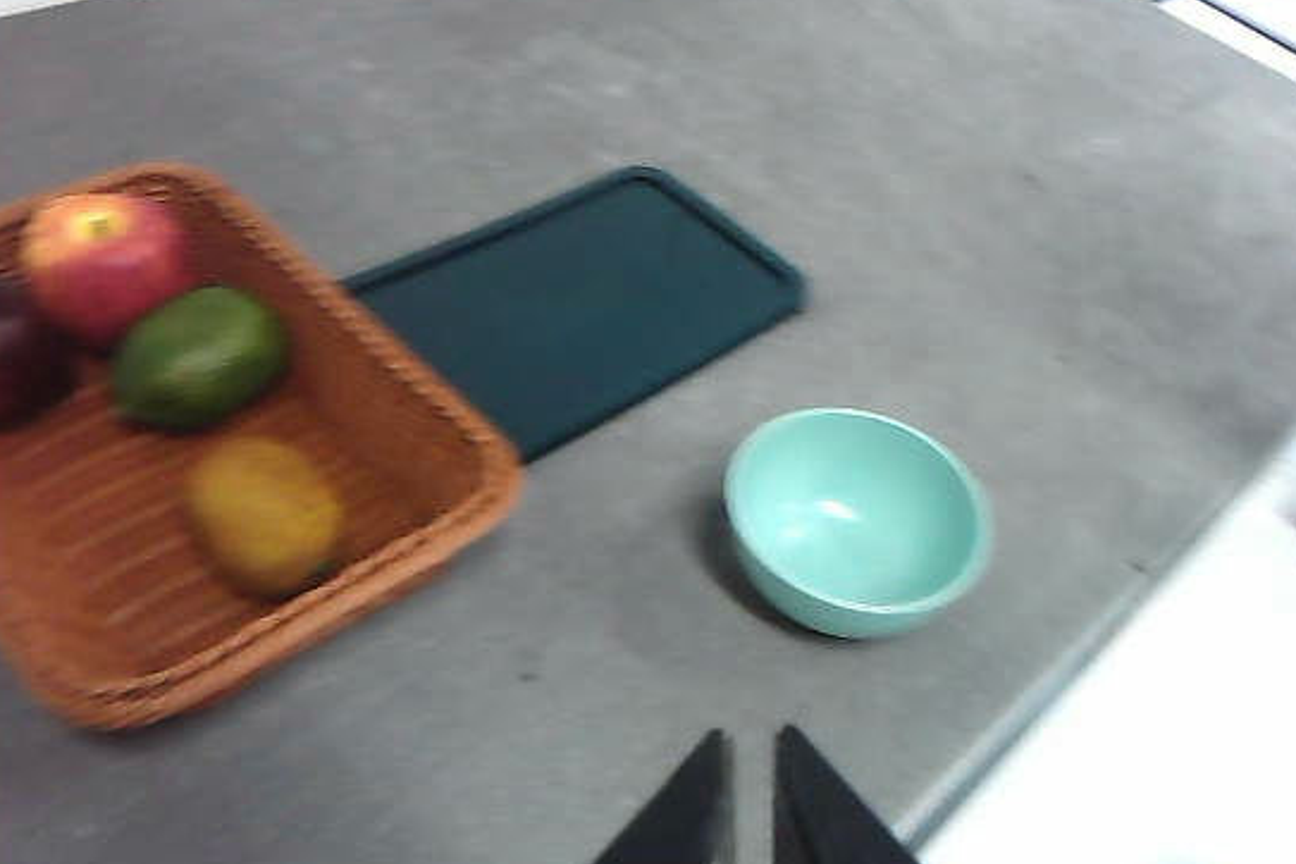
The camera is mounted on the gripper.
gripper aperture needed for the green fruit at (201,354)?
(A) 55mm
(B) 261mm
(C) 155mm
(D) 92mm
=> A
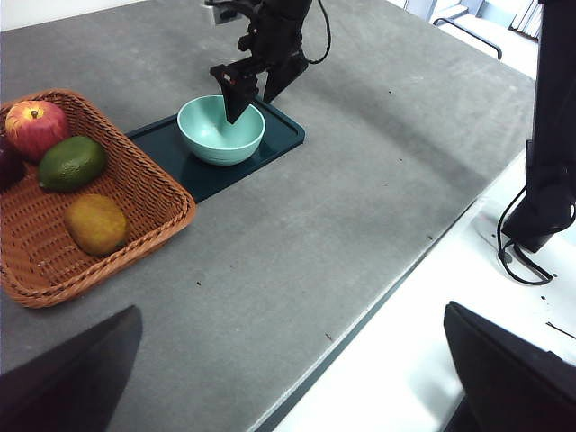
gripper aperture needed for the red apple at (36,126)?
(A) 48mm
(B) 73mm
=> B
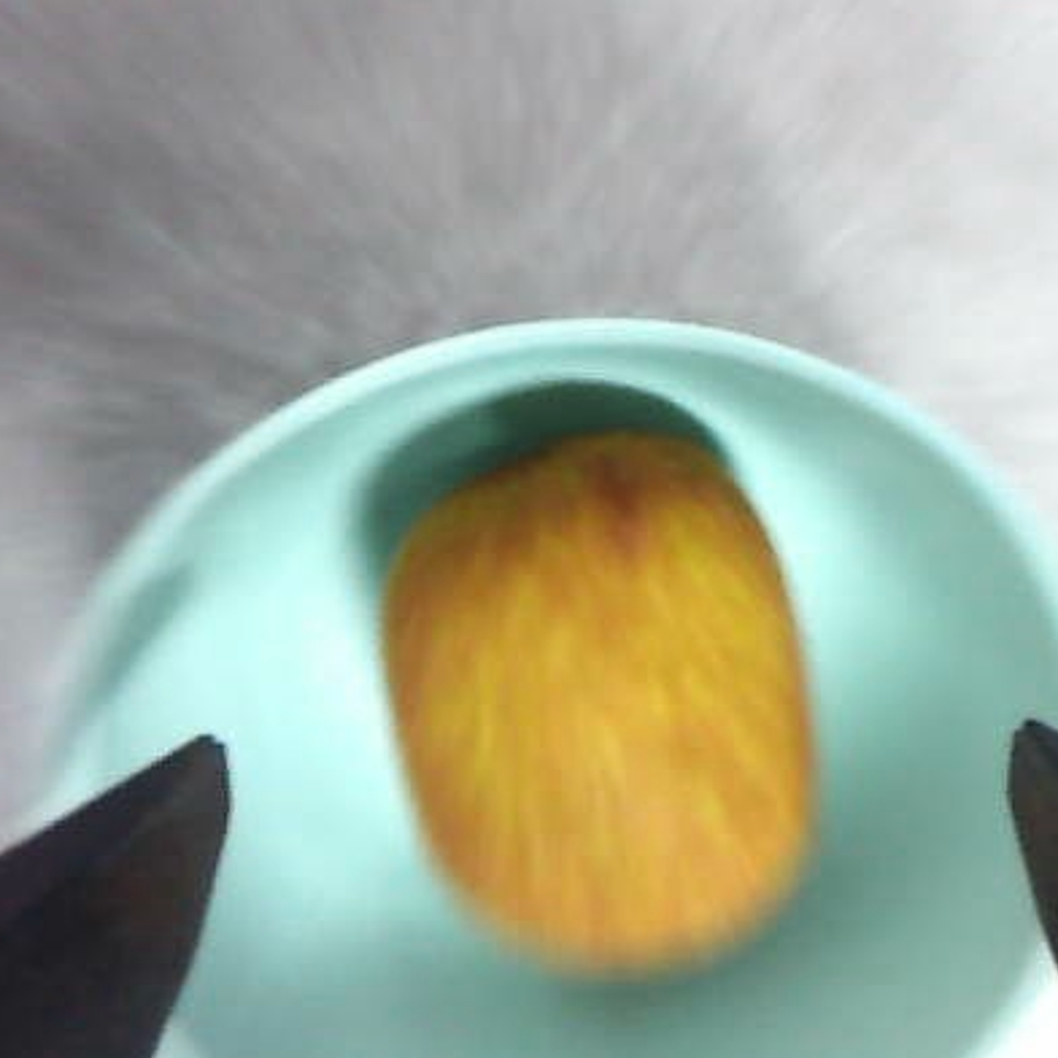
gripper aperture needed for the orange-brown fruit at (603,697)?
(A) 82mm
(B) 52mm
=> B
